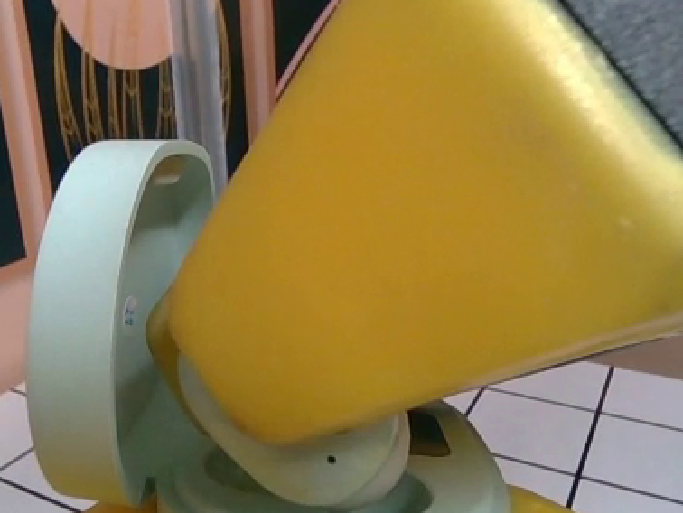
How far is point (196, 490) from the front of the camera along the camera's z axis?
7.1 centimetres

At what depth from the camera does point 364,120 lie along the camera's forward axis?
48 mm

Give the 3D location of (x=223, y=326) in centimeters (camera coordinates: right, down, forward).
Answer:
(-0.9, 0.5, 5.5)

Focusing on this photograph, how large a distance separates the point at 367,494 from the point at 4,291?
675 mm

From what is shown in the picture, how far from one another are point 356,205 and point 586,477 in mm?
543

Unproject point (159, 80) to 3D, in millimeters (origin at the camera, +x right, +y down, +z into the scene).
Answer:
(-212, -205, 830)

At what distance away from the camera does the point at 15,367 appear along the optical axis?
0.68 metres

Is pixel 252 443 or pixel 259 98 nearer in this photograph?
pixel 252 443

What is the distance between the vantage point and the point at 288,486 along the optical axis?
6.7cm

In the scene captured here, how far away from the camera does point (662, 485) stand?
52.5 cm

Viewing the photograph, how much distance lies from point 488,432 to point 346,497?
54.8 centimetres

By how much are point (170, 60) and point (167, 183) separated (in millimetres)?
802

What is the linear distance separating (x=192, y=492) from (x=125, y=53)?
30.59 inches

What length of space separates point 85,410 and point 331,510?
0.085ft

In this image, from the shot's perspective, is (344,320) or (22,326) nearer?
(344,320)

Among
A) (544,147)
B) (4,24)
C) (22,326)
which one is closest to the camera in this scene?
(544,147)

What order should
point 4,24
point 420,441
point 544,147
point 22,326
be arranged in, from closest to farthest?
1. point 544,147
2. point 420,441
3. point 4,24
4. point 22,326

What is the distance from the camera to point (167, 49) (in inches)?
32.94

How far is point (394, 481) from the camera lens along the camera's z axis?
0.08 metres

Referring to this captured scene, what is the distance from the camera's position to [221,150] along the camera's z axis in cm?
89.0

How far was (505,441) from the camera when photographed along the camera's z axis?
57.9cm

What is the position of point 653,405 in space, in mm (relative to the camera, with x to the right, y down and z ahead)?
(271, 130, 629)
